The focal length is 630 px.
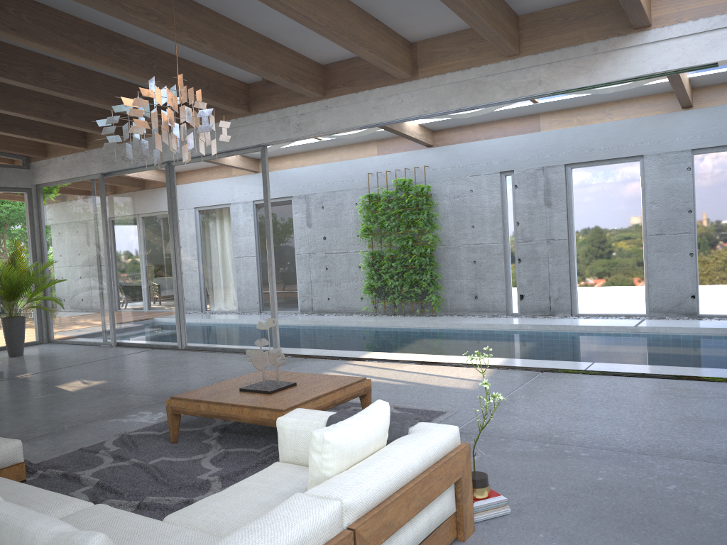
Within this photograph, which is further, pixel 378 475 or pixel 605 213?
pixel 605 213

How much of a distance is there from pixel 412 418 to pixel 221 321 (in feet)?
20.6

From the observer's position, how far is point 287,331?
11.2 m

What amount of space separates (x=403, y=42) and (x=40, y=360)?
6.64 meters

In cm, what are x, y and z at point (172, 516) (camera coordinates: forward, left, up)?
(262, 80, -102)

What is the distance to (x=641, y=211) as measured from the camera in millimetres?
9681

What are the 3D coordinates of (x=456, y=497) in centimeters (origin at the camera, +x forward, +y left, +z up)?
(284, -42, -102)

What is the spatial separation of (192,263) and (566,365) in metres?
5.31

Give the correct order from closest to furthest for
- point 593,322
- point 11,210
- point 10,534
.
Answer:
1. point 10,534
2. point 593,322
3. point 11,210

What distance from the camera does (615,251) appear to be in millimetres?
9926

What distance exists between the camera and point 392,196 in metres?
11.7

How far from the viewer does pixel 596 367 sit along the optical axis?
20.8 feet

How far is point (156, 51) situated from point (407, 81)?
8.99 feet

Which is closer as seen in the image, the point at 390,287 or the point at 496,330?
the point at 496,330

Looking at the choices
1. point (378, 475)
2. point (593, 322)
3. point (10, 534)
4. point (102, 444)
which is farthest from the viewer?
point (593, 322)

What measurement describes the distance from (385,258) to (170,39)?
6.77 meters

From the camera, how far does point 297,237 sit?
43.3 feet

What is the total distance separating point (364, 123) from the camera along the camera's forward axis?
7.17 metres

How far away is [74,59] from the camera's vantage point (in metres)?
6.11

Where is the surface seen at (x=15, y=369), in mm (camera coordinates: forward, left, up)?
(8324, 4595, -1281)

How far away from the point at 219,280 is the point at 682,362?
5.84 m

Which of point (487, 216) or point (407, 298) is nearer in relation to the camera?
point (487, 216)

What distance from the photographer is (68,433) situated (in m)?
5.02
